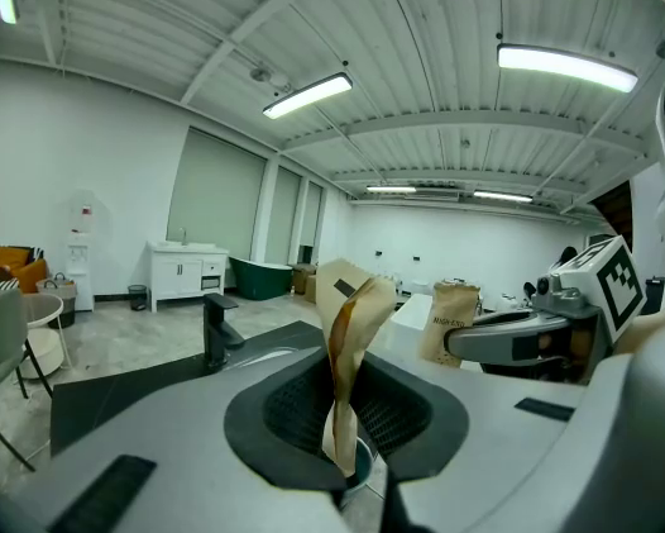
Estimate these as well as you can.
distance from camera to the surface at column 431, row 167? A rough figure will do.
Somewhere near 3.5 m.
Tell me which of the surface at column 280, row 110 and the surface at column 253, row 272 sits nearer to the lens.
The surface at column 280, row 110, by the look of it.
Between the surface at column 253, row 272 and the surface at column 431, row 167, how far is it? A rough figure will do.
It comes to 4.1 m.
From this vantage point, how far off is the surface at column 277, row 350? A rough figure will do.
Roughly 0.6 m from the viewpoint.
For the surface at column 483, row 156 and the surface at column 310, row 218, whose distance to the camera is larger?
That would be the surface at column 310, row 218.
